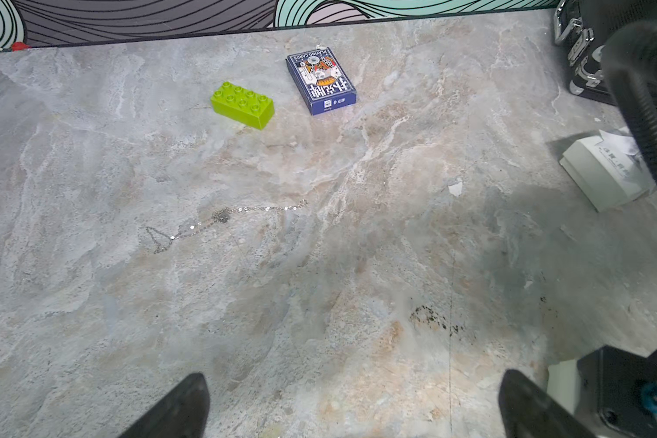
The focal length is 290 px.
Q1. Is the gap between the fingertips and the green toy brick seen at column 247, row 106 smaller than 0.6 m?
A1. yes

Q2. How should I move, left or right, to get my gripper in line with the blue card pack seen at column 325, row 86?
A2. That's left.

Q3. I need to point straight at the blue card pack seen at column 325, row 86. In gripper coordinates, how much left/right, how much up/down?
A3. Move the gripper 0.034 m left and 0.057 m up.

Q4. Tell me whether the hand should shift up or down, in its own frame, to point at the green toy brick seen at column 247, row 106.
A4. Move up.

